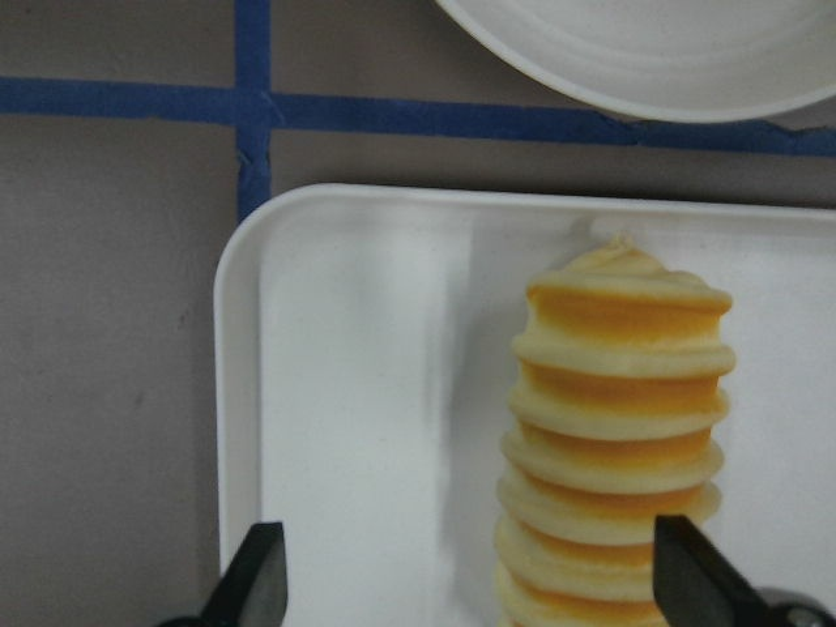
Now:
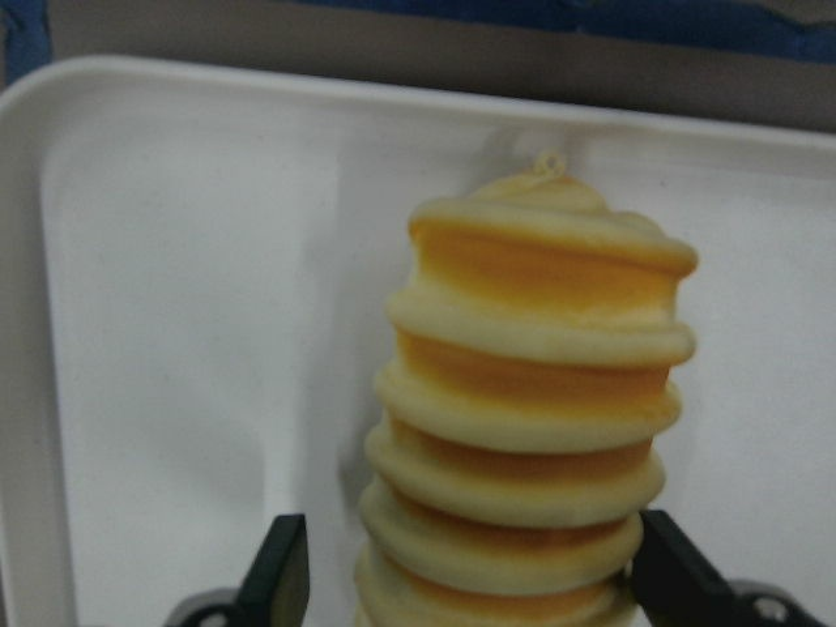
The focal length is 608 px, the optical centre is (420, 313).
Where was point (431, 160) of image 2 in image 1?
[537, 239]
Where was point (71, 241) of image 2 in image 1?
[280, 310]
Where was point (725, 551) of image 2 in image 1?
[762, 516]
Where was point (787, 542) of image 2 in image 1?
[808, 506]
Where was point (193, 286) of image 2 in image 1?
[366, 337]
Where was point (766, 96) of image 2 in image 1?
[771, 181]
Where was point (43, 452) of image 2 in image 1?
[252, 467]
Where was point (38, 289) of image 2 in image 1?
[255, 346]
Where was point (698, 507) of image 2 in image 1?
[740, 482]
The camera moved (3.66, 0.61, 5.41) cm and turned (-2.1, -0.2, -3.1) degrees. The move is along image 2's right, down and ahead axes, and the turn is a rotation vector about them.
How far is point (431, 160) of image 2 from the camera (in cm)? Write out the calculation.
In image 1: (537, 239)
Lens distortion: small
Corrected for the turn = (537, 239) rotated by (2.1, 0.2, 3.1) degrees = (544, 223)
Disparity in x = 544 - 431 = 113 px
Pixels from centre = 544 - 420 = 124 px
Depth = (focal length * move right - pixels from centre * move ahead) / disparity = (608 * 3.66 - 124 * 5.41) / 113 = (2225.28 - 670.84) / 113 = 1554.44 / 113 = 13.8 cm
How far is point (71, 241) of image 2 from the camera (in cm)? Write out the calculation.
In image 1: (280, 310)
Lens distortion: small
Corrected for the turn = (280, 310) rotated by (2.1, 0.2, 3.1) degrees = (283, 280)
Disparity in x = 283 - 71 = 212 px
Pixels from centre = 283 - 420 = -137 px
Depth = (focal length * move right - pixels from centre * move ahead) / disparity = (608 * 3.66 - (-137) * 5.41) / 212 = (2225.28 - (-741.17)) / 212 = 2966.45 / 212 = 14.0 cm
